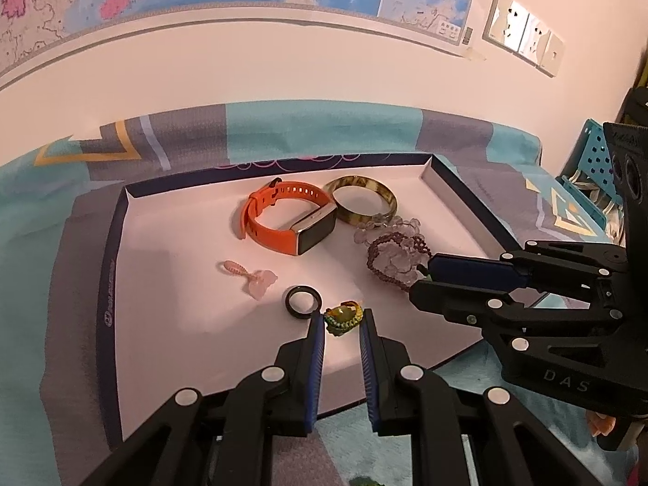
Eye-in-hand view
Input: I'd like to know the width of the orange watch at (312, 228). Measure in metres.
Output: 0.066 metres
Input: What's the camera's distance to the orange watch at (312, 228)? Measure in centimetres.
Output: 18.9 centimetres
